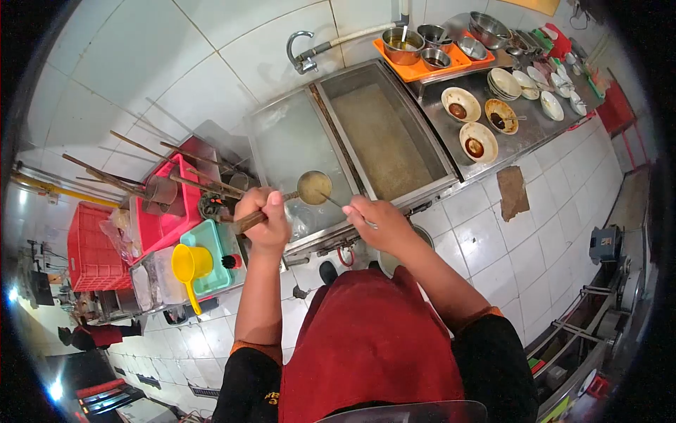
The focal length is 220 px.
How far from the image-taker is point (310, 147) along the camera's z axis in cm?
75.2

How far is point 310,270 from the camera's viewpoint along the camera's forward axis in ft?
5.029

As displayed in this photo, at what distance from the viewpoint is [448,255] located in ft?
4.774

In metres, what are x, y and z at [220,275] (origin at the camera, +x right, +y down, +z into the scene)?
(-0.427, 0.236, 0.721)

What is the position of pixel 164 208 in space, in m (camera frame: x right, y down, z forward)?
(-0.748, -0.019, 0.748)

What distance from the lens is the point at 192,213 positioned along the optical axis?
0.750 meters

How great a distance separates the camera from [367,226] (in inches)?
14.53

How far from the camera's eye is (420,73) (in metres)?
0.613

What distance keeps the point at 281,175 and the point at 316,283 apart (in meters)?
0.991

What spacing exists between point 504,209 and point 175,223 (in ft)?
7.117

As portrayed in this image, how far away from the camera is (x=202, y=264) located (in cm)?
66.1

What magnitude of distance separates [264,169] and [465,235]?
1.434 m

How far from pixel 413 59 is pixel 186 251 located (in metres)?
1.039

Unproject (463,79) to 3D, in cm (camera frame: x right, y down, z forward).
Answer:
(57.0, -58.3, 69.2)

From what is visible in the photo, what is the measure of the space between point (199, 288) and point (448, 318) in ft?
2.885

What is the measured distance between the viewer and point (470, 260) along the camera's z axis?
4.481 feet

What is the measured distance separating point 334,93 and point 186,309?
170.0 cm

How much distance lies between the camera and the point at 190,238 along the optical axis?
2.522 feet
